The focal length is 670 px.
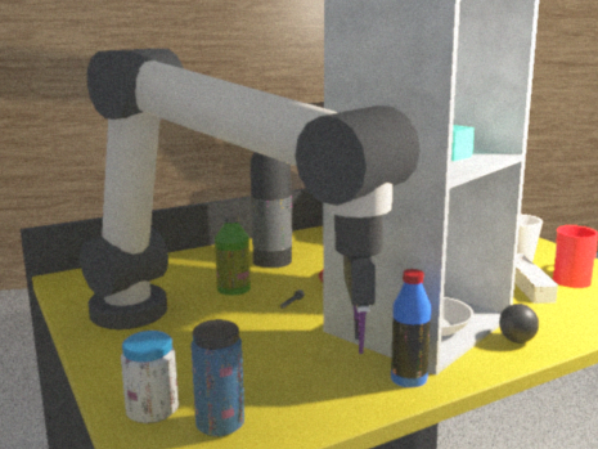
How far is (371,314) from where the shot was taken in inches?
43.12

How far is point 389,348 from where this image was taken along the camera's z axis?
3.563 ft

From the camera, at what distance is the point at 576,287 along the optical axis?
134.1cm

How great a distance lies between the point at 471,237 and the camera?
1.227 m

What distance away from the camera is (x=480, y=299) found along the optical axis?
1.246 meters

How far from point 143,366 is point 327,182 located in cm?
35.4

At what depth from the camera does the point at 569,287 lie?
1.346m

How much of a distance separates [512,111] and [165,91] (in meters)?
0.575

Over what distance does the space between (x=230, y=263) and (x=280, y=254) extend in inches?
7.06

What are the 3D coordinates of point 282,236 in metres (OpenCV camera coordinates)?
(-0.036, 0.025, 1.452)

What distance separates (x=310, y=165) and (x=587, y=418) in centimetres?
203.2

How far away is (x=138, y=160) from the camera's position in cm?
110.1

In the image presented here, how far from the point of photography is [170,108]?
97.6cm

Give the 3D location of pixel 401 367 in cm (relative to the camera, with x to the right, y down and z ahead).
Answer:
(15.3, 21.3, 99.5)

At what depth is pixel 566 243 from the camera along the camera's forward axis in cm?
132.7

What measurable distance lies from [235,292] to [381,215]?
572 millimetres

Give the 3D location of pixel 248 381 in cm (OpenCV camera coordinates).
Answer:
(-7.6, 23.9, 102.6)

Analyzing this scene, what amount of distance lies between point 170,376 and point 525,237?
86.2 centimetres
